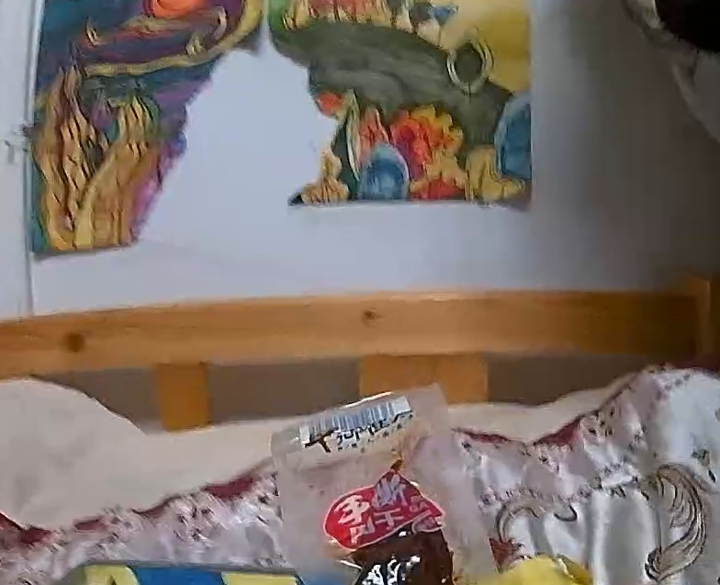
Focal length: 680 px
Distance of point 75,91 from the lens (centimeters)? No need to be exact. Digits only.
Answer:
68
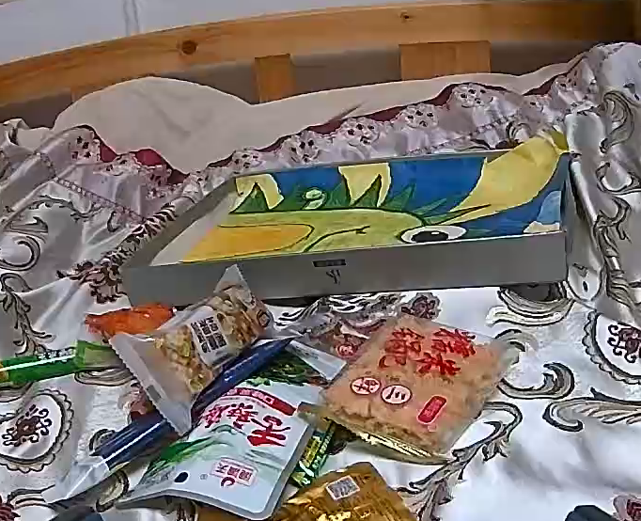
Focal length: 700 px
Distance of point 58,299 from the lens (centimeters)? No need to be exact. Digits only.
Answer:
58
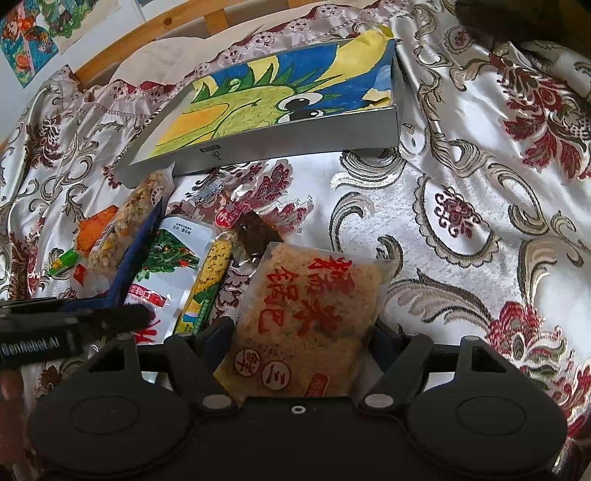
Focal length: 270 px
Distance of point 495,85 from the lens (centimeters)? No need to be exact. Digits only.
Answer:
20
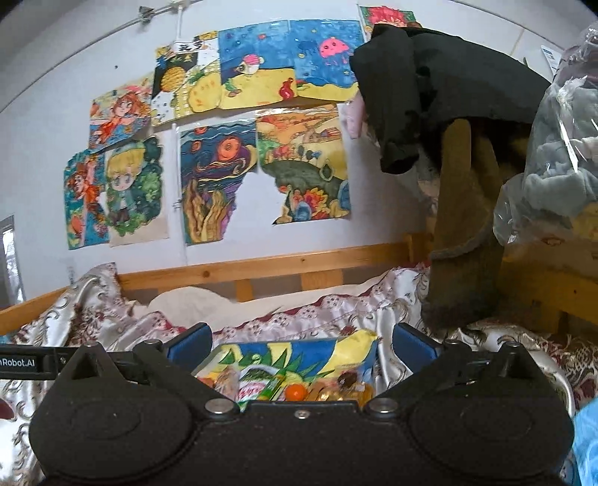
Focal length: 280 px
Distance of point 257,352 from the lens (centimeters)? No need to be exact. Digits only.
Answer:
59
